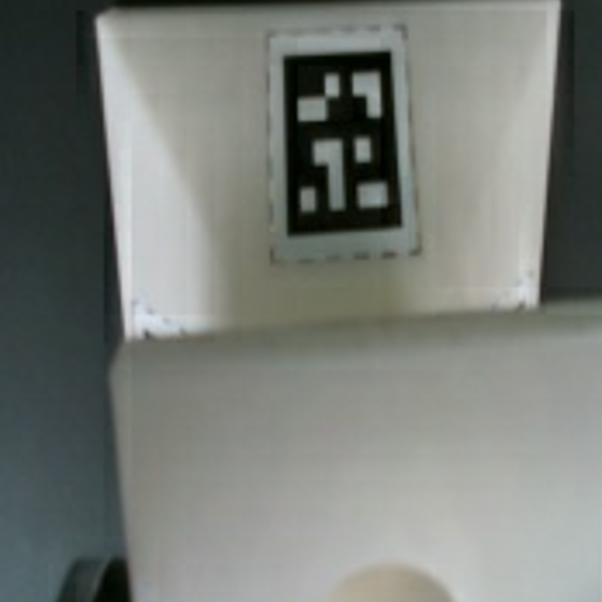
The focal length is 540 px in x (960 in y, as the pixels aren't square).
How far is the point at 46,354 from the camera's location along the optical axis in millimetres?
126

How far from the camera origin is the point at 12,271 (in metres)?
0.122

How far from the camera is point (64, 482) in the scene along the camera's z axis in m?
0.132

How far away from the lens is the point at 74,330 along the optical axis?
0.125 metres

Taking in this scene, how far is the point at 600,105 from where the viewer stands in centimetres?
12.0

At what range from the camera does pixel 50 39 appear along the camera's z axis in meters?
0.113

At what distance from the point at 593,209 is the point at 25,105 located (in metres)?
0.125

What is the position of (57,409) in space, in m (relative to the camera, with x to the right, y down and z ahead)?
(-0.056, 0.014, 0.128)

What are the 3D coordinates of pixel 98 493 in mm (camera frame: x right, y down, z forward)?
(-48, 26, 133)

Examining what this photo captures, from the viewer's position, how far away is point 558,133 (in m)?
0.120

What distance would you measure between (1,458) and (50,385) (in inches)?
0.62

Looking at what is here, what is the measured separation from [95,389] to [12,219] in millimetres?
27

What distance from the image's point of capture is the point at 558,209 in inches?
4.88

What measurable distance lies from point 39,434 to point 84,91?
46 mm

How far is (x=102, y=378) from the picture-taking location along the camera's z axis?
0.418 feet

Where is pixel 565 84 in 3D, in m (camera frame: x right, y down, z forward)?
(0.058, -0.027, 0.118)

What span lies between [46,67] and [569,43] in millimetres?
110

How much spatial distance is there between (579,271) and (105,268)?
0.109 meters
